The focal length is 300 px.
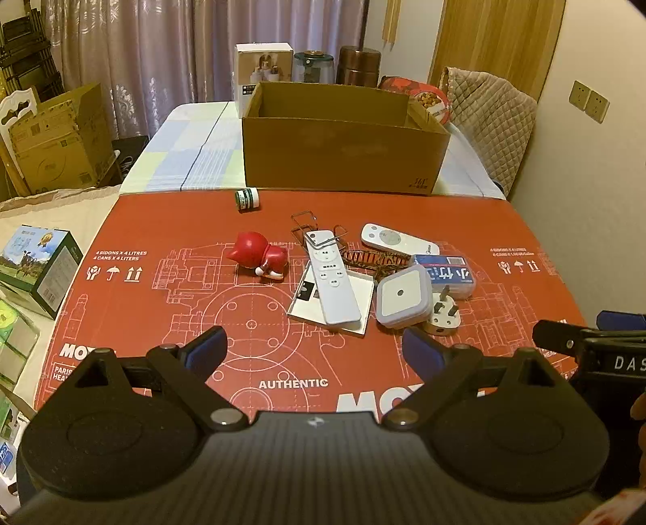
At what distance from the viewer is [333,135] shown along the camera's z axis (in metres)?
0.423

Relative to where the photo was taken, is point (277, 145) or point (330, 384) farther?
point (277, 145)

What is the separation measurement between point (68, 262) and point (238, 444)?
0.821 m

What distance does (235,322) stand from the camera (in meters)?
0.320

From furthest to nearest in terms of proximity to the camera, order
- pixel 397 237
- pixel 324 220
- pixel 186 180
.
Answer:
pixel 186 180
pixel 324 220
pixel 397 237

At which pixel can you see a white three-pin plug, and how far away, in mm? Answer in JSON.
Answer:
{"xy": [444, 317], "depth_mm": 322}

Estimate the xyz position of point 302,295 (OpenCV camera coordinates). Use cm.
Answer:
(-1.6, 4.5, 35.4)

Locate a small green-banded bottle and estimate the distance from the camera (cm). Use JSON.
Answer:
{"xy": [247, 199], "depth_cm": 43.7}

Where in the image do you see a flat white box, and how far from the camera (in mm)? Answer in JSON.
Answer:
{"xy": [364, 295], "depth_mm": 361}

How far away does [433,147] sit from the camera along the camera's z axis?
0.444 metres

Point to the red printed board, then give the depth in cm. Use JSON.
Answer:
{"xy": [170, 226], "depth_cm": 41.5}

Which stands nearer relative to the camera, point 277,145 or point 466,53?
point 277,145

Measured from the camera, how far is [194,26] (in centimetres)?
109.5

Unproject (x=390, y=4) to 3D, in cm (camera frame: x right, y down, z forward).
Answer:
(29.8, -100.3, 85.2)

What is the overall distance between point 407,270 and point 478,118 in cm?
76.7

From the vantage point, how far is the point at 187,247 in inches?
15.40

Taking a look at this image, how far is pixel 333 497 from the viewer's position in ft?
0.126

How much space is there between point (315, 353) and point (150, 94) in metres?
1.743

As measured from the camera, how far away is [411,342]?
125 mm

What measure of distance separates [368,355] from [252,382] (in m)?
0.123

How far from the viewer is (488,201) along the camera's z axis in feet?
1.769

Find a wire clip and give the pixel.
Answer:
(307, 226)
